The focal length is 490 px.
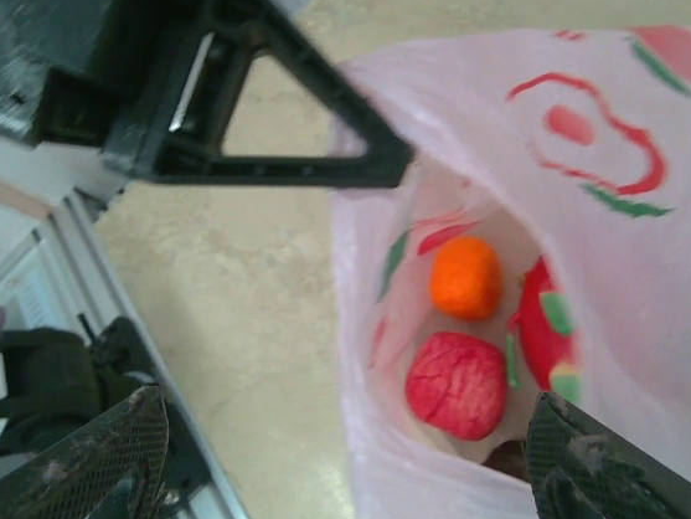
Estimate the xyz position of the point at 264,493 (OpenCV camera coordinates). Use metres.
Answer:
(-0.064, 0.187, 0.392)

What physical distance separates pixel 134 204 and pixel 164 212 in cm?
5.3

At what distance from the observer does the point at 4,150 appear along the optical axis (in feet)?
1.788

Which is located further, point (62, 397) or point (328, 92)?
point (62, 397)

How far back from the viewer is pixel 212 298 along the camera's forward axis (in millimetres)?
476

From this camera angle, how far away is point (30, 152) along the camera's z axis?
1.845 feet

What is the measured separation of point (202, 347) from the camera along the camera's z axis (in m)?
0.462

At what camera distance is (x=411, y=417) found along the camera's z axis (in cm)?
36.3

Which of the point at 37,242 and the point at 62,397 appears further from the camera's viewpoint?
the point at 37,242

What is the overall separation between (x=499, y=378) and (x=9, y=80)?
28.8 centimetres

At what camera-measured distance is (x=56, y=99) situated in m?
0.113

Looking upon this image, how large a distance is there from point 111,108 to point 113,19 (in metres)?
0.032

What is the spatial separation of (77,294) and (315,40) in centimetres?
39.2

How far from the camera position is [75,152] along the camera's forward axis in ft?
1.947

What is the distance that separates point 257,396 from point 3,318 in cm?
38.9

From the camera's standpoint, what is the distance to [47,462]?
6.5 cm

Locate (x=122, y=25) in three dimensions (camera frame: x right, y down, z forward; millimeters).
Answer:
(-51, -54, 111)

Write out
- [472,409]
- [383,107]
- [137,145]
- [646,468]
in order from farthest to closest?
[472,409], [383,107], [137,145], [646,468]

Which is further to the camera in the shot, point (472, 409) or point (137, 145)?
point (472, 409)

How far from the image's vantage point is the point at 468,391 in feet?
0.998

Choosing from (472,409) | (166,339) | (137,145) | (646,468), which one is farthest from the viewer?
(166,339)

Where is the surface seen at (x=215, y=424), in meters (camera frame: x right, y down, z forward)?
(-0.114, 0.144, 0.430)

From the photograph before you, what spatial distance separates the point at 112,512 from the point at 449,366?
0.842 feet
